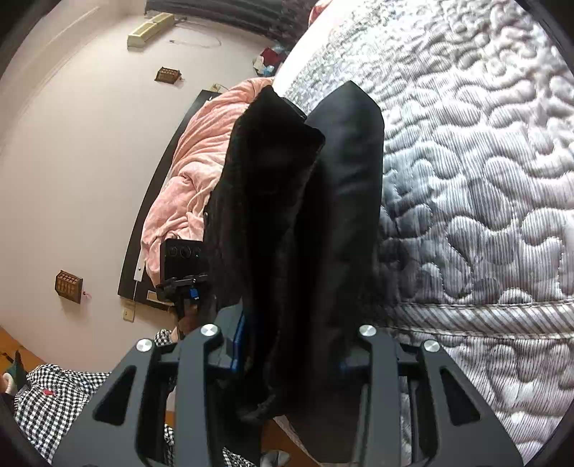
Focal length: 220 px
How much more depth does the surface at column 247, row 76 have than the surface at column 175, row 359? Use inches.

The surface at column 247, row 76 is farther by 78.0 in.

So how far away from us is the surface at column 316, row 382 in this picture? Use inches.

I'd say 3.1 in.

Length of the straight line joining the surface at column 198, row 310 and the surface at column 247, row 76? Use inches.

Straight line: 102.6 in.

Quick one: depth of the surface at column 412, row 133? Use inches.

Depth: 5.2 in.

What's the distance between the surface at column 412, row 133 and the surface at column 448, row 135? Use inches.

The distance is about 1.3 in.

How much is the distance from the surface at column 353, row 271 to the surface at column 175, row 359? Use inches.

That's roughly 3.1 in.

